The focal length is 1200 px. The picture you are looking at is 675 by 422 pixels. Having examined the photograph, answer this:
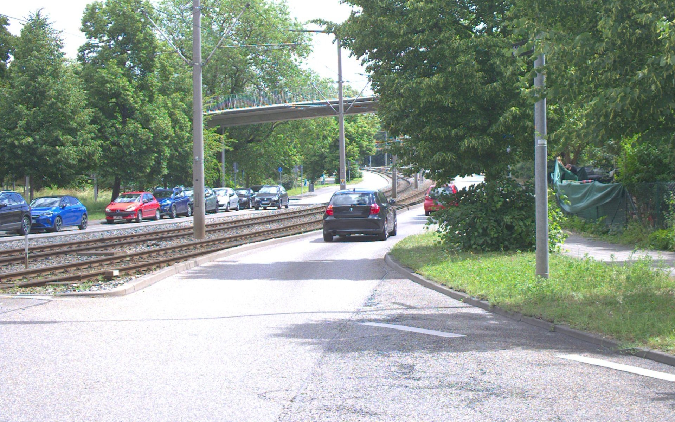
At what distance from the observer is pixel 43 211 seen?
4643 cm

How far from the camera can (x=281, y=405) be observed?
848 centimetres

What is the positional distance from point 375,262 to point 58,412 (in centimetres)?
1613

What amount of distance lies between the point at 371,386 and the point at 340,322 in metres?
4.35

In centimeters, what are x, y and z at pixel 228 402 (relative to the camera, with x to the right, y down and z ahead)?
(-76, 139, 860)

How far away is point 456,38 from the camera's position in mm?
20937

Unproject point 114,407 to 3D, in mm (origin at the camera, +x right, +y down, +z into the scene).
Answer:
(-1552, 1398, 8467)

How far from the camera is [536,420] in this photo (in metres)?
7.95

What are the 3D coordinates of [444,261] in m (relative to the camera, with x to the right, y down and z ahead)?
(1.90, 0.94, 21.00)

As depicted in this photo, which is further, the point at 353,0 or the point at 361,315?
the point at 353,0

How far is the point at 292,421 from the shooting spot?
795 centimetres

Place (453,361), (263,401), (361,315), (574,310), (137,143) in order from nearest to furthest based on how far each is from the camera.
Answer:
(263,401) → (453,361) → (574,310) → (361,315) → (137,143)

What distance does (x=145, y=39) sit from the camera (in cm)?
6480

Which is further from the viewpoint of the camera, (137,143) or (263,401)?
(137,143)

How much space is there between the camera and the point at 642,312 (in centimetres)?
1242

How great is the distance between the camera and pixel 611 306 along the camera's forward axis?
13348 mm

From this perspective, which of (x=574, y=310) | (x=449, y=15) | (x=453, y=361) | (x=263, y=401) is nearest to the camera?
(x=263, y=401)

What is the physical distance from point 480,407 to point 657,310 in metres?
4.60

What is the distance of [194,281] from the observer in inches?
771

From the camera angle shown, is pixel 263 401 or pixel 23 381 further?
pixel 23 381

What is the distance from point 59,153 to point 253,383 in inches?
1844

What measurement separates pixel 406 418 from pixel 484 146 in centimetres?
1367

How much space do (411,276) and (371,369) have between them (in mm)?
10548
